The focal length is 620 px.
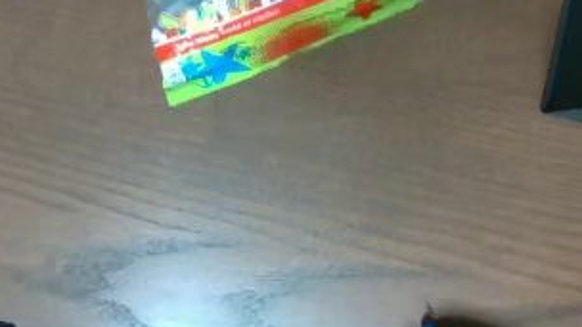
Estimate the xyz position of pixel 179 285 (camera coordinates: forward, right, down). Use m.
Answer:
(0.341, -0.060, 0.066)

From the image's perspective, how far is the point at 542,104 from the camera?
34.1 cm

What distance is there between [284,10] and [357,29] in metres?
0.048

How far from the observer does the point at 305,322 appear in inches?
13.50

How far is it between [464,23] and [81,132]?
21.8 centimetres

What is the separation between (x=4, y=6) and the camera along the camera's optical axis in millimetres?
335

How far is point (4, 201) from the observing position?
1.109 ft

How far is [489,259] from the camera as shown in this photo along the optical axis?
13.53 inches

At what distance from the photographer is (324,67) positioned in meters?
0.339

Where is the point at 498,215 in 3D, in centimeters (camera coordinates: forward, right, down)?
(34.3, 11.5, 2.8)

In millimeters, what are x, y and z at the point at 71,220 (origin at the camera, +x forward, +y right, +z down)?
(339, -118, 31)

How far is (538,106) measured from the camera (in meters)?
0.342

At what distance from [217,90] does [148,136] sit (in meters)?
0.045

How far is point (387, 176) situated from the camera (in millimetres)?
341

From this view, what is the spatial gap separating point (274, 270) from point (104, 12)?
0.168 meters

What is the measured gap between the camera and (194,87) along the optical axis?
1.059 ft

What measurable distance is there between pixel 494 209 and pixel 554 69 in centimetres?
8.4

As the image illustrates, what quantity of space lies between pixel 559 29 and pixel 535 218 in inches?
4.19
